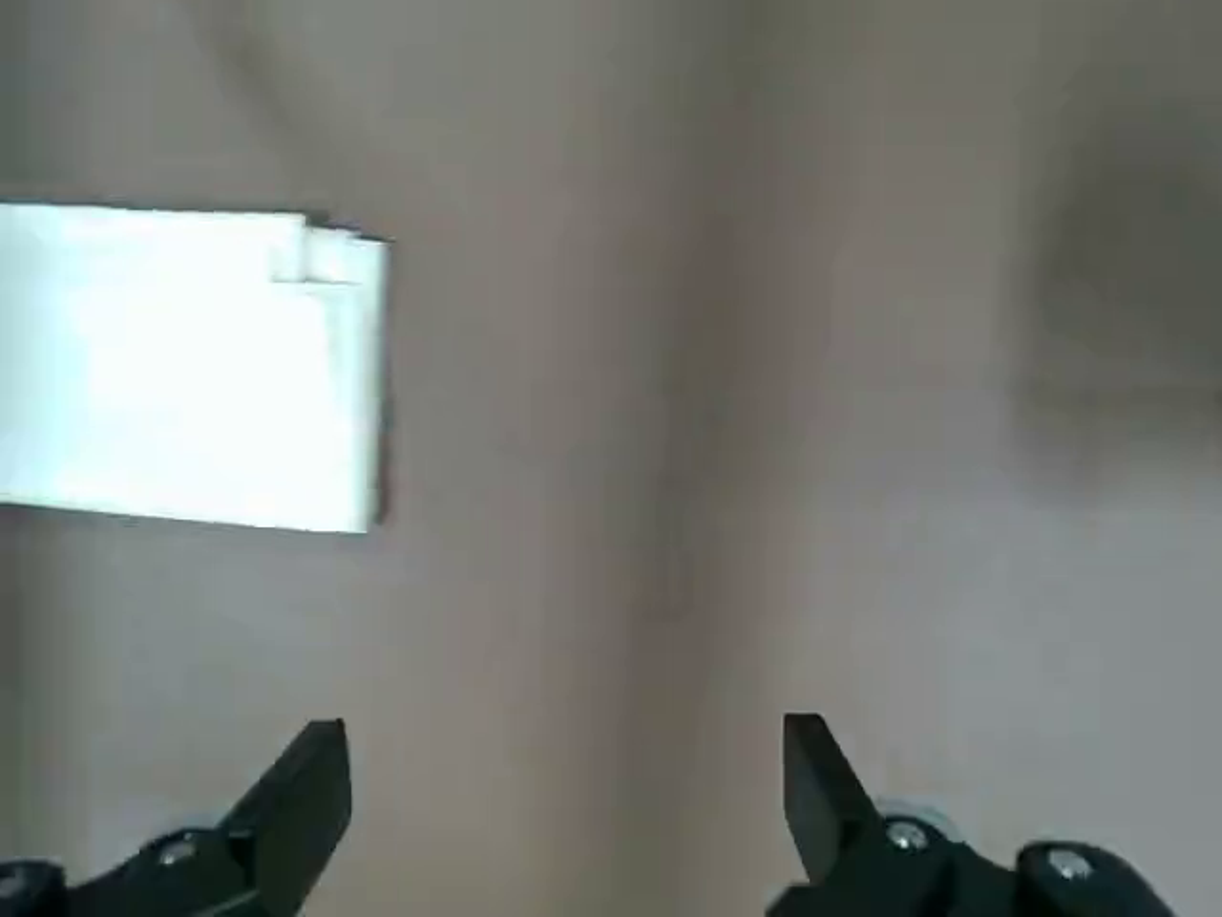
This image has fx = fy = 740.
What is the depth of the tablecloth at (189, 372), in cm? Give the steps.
Real size ≈ 26.2 cm
Endpoints: (184, 519), (196, 211)
Size in pixels = √((196 − 184)² + (519 − 211)²) = 308 px
Distance from the camera = focal length × real size / size in pixels = 740 × 26.2 / 308 = 62.9 cm
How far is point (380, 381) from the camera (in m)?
0.623
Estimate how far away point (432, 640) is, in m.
0.647
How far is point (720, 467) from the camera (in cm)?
61.6
